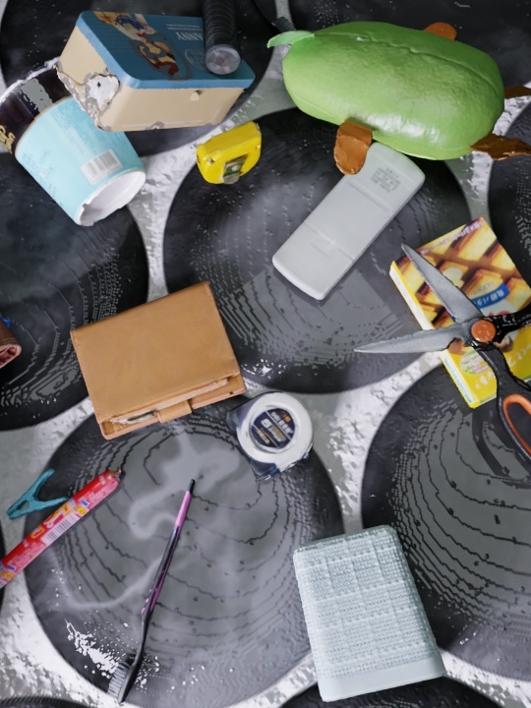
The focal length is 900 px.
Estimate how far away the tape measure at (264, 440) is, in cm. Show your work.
Opposite edges: (255, 397), (293, 465)
True size ≈ 6.5 cm
Size in the image = √((293 - 255)² + (465 - 397)²) = 78 px
Depth = focal length · true size / size in the image = 900 · 6.5 / 78 = 75.0 cm
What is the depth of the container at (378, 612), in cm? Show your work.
Opposite edges: (342, 534), (382, 690)
True size ≈ 12.2 cm
Size in the image = √((382 - 342)² + (690 - 534)²) = 161 px
Depth = focal length · true size / size in the image = 900 · 12.2 / 161 = 68.2 cm
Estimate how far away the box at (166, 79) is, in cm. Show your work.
Opposite edges: (56, 71), (253, 71)
True size ≈ 17.2 cm
Size in the image = 253 - 56 = 197 px
Depth = focal length · true size / size in the image = 900 · 17.2 / 197 = 78.6 cm
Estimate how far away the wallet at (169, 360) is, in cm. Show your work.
Opposite edges: (86, 387), (227, 336)
True size ≈ 13.1 cm
Size in the image = √((227 - 86)² + (387 - 336)²) = 150 px
Depth = focal length · true size / size in the image = 900 · 13.1 / 150 = 78.6 cm
